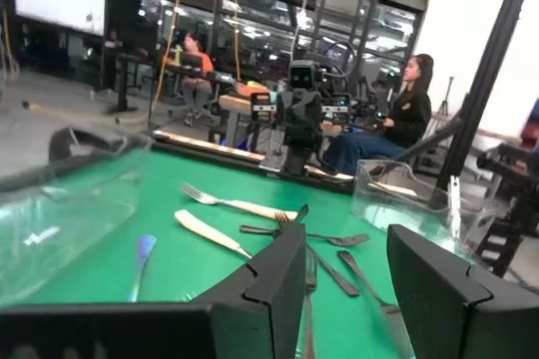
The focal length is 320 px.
(1) How far is the grey handle at <346, 285> beyond where the jaws currently end, along the gripper axis?
Solution: 25.1 cm ahead.
(2) Which way, up or down in its own camera frame, should the end effector shift to point directly at the grey handle at <346, 285>?
Solution: The answer is down.
